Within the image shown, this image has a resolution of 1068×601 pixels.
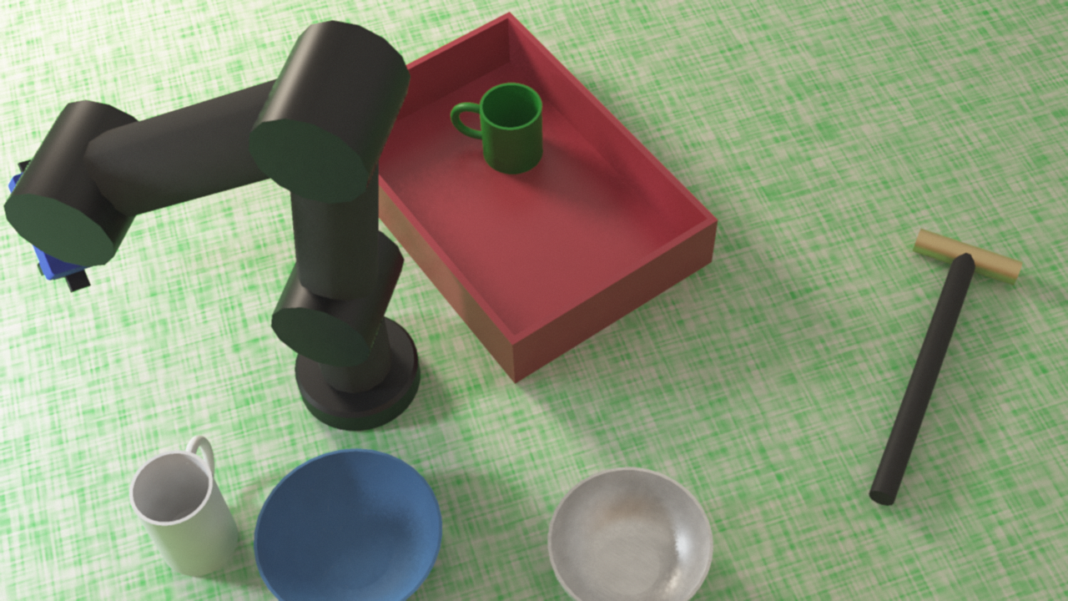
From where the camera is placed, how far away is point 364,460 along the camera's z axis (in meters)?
1.30

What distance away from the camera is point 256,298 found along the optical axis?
145.8cm

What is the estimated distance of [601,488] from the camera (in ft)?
4.20

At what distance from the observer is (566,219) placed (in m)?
1.50

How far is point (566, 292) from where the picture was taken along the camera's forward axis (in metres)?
1.45

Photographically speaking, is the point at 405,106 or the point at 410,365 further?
the point at 405,106

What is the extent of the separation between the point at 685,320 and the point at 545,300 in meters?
0.15

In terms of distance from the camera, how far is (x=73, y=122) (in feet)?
3.67

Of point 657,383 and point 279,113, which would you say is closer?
point 279,113

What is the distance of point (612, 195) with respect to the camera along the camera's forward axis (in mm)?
1522

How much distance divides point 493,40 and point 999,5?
24.90 inches

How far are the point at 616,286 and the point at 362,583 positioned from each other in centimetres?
38.5

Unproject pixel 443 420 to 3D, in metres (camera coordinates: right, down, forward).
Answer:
(-0.091, 0.121, 1.369)

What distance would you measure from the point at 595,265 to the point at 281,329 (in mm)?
378

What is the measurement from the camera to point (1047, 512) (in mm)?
1298

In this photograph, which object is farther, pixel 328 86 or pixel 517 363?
pixel 517 363

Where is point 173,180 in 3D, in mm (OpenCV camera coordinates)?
(-286, -95, 1075)
